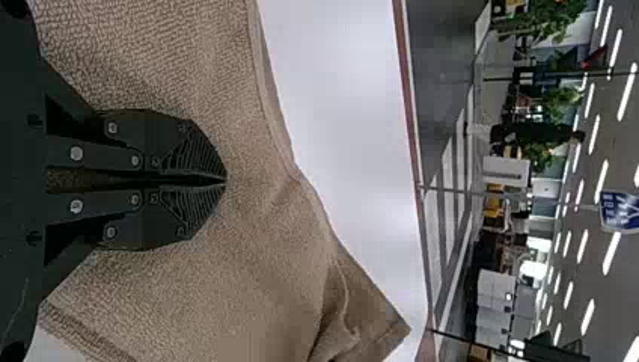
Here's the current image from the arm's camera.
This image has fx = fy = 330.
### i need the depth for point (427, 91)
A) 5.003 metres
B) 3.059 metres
B

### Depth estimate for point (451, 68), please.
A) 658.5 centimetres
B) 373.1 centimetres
B

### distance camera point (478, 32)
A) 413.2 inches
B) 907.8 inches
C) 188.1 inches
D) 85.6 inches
C

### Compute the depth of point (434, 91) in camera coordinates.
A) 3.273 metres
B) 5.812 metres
A

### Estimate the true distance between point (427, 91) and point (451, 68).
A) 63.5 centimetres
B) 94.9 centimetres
B

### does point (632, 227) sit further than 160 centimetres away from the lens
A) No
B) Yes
B

